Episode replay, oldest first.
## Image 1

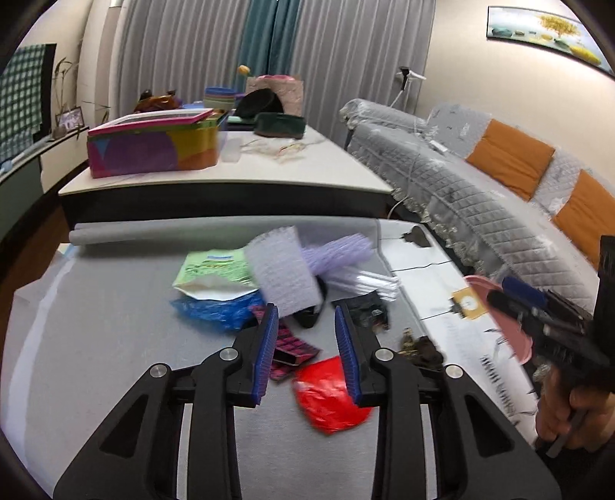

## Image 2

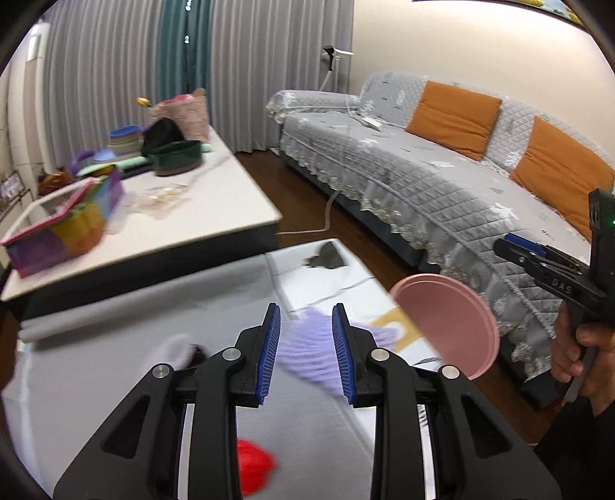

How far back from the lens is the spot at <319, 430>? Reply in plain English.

Measured from the camera, the spot at <319, 430> is 20.3 centimetres away.

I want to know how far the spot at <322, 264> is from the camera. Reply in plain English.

The spot at <322, 264> appears at a camera distance of 38.6 centimetres.

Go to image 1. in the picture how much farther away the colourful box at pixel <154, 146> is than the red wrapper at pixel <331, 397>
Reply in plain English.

Relative to the red wrapper at pixel <331, 397>, the colourful box at pixel <154, 146> is further back by 9.9 centimetres.

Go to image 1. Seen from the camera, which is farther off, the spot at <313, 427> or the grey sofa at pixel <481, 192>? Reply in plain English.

Between the grey sofa at pixel <481, 192> and the spot at <313, 427>, the one that lies farther from the camera is the grey sofa at pixel <481, 192>.

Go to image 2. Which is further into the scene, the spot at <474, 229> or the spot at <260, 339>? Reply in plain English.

Checking the spot at <474, 229> against the spot at <260, 339>, the farther from the camera turns out to be the spot at <474, 229>.

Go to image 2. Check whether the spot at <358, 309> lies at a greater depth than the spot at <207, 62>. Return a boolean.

false

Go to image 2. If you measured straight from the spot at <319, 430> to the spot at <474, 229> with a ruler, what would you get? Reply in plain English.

The segment joining the spot at <319, 430> and the spot at <474, 229> has a length of 60.7 centimetres.

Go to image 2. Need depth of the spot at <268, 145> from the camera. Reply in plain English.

From the lens, the spot at <268, 145> is about 207.8 centimetres away.

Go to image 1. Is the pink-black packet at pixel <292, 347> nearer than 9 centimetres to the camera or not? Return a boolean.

false

